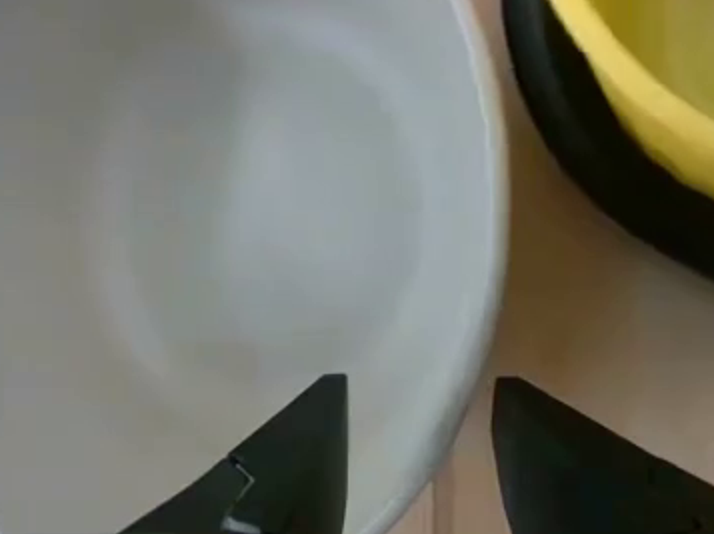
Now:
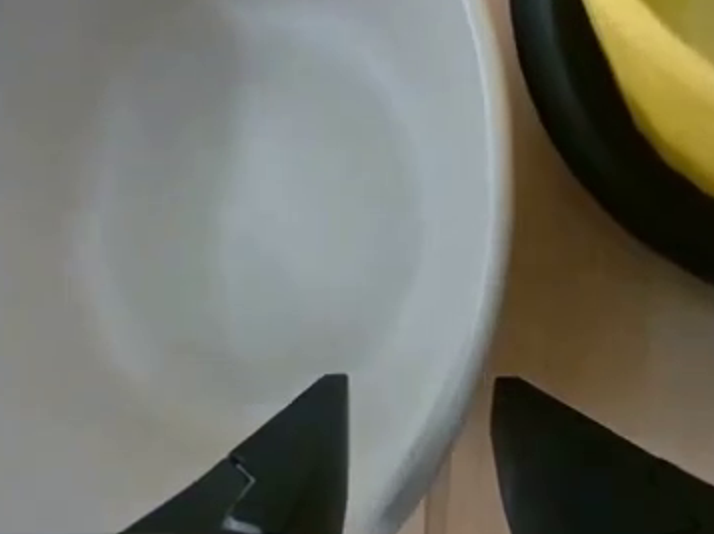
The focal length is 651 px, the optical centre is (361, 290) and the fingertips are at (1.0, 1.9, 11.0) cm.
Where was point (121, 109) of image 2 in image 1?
[128, 112]
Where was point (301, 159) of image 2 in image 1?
[305, 158]
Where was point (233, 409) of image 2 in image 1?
[249, 397]
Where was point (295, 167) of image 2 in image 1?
[299, 165]
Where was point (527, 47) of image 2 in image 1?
[516, 47]
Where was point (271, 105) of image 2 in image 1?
[272, 107]
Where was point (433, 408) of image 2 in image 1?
[435, 405]
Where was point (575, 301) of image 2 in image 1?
[566, 286]
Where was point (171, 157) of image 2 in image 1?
[182, 158]
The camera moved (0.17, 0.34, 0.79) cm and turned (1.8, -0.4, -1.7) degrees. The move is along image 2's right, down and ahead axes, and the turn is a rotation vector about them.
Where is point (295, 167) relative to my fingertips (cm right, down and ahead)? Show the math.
Match in image 1: (299, 165)
Lens distortion: small
Without the rotation = (299, 165) rotated by (-1.8, 0.4, 1.7) degrees = (307, 184)
Disparity in y = 184 - 167 = 17 px
Pixels from centre = 184 - 290 = -106 px
Depth = (focal length × move down - pixels from centre × move ahead) / disparity = (651 × 0.34 - (-106) × 0.79) / 17 = (221.34 - (-83.74)) / 17 = 305.08 / 17 = 17.9 cm
Right of the camera = (x - centre x) × depth / focal length = (295 - 361) × 17.9 / 651 = -1.8 cm
Down from the camera = (y - centre y) × depth / focal length = (167 - 290) × 17.9 / 651 = -3.4 cm
Offset = (right, down, depth) - fingertips = (-1.8, -3.4, 17.9) - (1.0, 1.9, 11.0) = (-2.8, -5.3, 6.9) cm
Between the fingers? no
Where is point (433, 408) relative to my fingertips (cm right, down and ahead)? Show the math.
Match in image 1: (435, 405)
Lens distortion: small, but the point shifts too little to triangulate reliably
Estimated depth ≈ 10.1 cm
Right of the camera = (x - centre x) × depth / focal length = (433 - 361) × 10.1 / 651 = 1.1 cm
Down from the camera = (y - centre y) × depth / focal length = (408 - 290) × 10.1 / 651 = 1.8 cm
Offset = (right, down, depth) - fingertips = (1.1, 1.8, 10.1) - (1.0, 1.9, 11.0) = (0.1, -0.1, -0.9) cm
Between the fingers? yes
